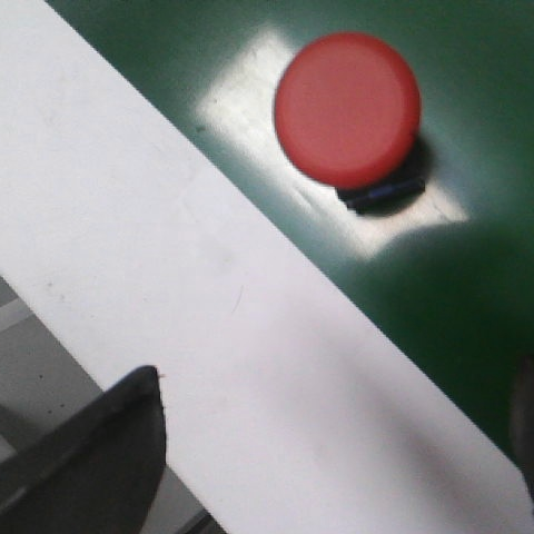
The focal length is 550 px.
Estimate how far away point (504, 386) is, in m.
0.206
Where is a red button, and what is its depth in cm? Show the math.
Pixel: (346, 102)
Opposite edges: (306, 172), (390, 46)
Apparent size = √((390 - 306)² + (172 - 46)²) = 151 px
Actual size ≈ 3.8 cm
Depth = focal length × actual size / apparent size = 550 × 3.8 / 151 = 13.8 cm
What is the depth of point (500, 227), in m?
0.205
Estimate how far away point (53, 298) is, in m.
0.311
